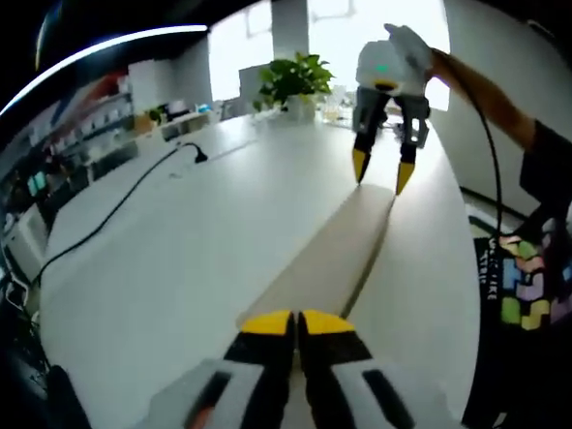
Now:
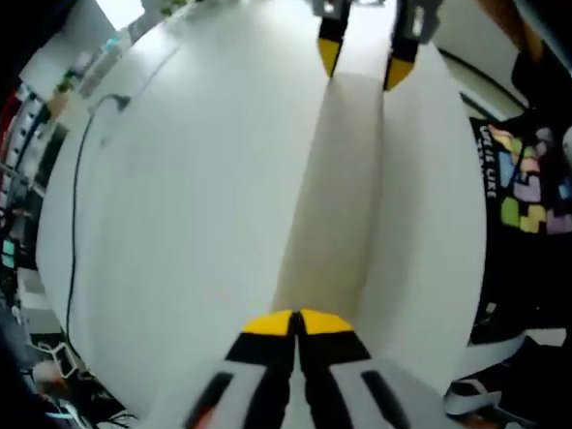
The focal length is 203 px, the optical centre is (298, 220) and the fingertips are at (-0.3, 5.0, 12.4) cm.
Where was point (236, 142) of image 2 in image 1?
[272, 214]
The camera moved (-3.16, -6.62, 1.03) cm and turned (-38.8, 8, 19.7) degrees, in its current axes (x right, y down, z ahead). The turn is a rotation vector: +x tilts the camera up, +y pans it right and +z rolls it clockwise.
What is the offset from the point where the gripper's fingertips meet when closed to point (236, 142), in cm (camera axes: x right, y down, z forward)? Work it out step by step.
Same point in image 1: (272, 214)
Lens distortion: too large to triangulate
Depth by eye ~ 18.5 cm
Right of the camera ~ -6.2 cm
Down from the camera ~ -7.8 cm
Offset = (right, down, depth) - fingertips = (-6.2, -7.8, 18.5) - (-0.3, 5.0, 12.4) = (-5.9, -12.8, 6.1) cm
Would the fingertips close on that exact spot? no
